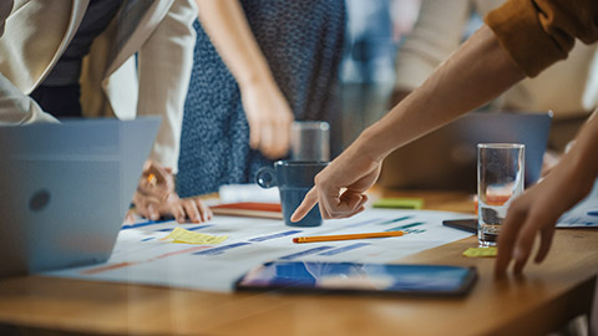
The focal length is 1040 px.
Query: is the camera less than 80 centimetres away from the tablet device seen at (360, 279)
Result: No.
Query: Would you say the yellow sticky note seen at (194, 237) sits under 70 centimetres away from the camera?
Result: No.
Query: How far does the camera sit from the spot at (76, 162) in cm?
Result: 128
